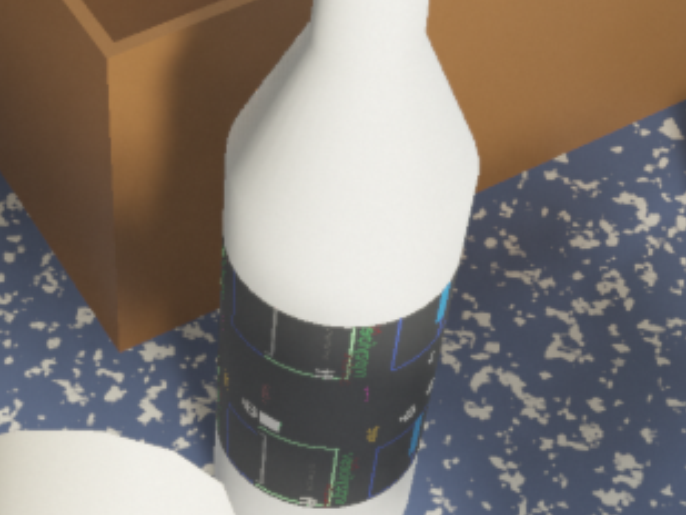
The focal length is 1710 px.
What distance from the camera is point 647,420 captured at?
699 mm

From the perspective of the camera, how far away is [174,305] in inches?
27.39

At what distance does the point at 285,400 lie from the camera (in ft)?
1.858

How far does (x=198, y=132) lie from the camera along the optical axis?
623 mm

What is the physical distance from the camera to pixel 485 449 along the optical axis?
684 millimetres

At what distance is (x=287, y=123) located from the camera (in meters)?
0.491

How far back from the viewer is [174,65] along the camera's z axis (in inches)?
23.15
